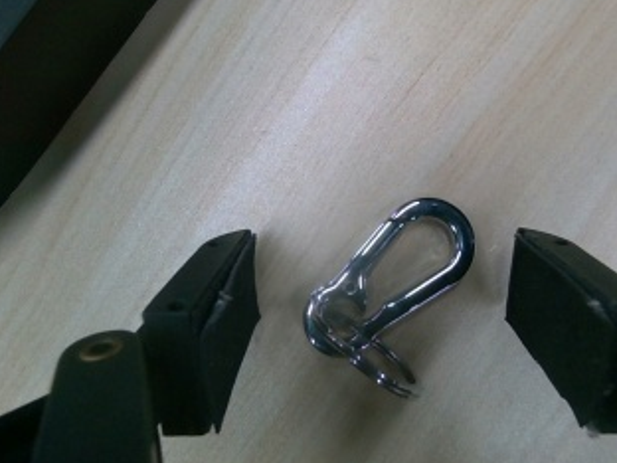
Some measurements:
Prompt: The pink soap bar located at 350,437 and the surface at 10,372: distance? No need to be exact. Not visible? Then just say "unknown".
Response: unknown

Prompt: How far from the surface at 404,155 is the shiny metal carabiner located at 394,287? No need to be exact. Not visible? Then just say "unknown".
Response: 3 cm

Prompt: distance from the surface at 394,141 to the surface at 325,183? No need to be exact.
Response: 2 cm

